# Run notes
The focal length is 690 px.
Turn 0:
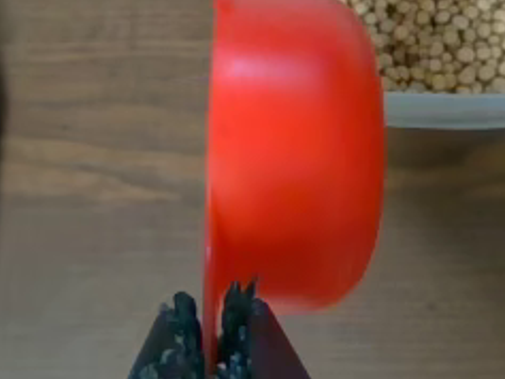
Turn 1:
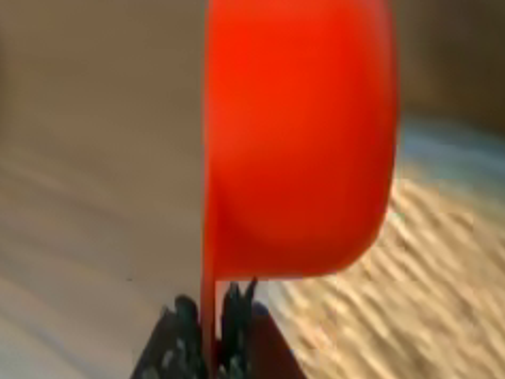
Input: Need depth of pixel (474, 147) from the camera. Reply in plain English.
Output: Around 243 millimeters.
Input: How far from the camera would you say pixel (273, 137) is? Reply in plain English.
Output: About 88 millimeters.
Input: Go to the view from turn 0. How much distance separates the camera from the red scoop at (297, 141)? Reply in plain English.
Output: 109 millimeters.
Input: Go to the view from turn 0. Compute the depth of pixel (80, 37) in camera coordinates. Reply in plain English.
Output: It's about 376 millimeters away.
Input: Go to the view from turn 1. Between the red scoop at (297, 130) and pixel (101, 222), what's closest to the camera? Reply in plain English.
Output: The red scoop at (297, 130), I think.
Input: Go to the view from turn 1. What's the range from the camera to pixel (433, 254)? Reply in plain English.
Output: It's 258 millimeters away.
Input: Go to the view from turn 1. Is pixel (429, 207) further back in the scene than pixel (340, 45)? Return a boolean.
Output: true
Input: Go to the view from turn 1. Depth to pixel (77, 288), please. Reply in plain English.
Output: It's about 308 millimeters away.
